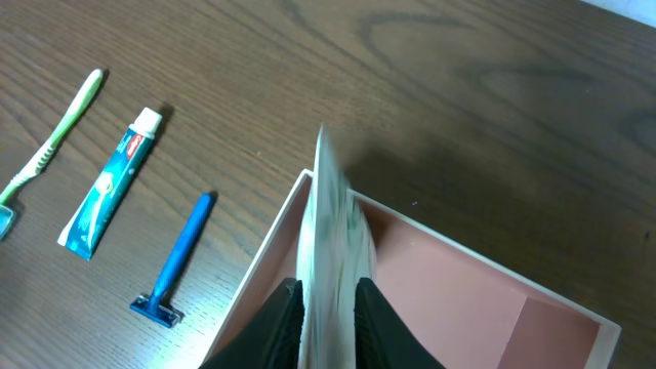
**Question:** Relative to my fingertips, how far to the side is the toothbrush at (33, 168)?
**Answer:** left by 27 cm

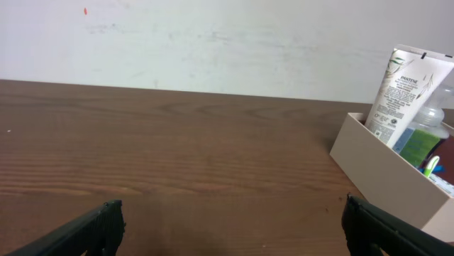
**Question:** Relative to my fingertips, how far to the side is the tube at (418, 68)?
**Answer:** right by 26 cm

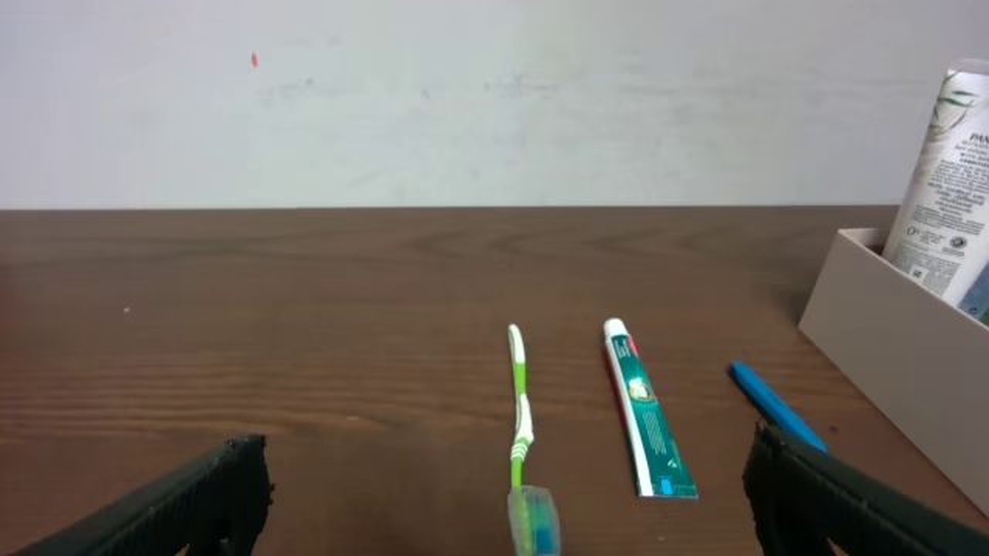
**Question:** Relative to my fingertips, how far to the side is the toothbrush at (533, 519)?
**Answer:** right by 2 cm

